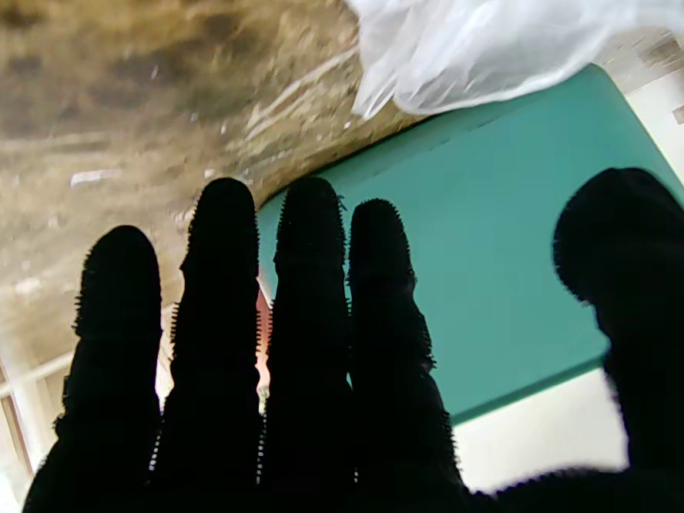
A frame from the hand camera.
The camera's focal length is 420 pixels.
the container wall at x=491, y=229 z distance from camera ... 22.7 centimeters.
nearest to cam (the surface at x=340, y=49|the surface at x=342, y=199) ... The surface at x=340, y=49.
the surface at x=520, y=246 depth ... 22.6 centimeters.
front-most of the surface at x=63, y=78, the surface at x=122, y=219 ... The surface at x=63, y=78.
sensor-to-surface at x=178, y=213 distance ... 20.6 centimeters.
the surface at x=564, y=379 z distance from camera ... 21.3 centimeters.
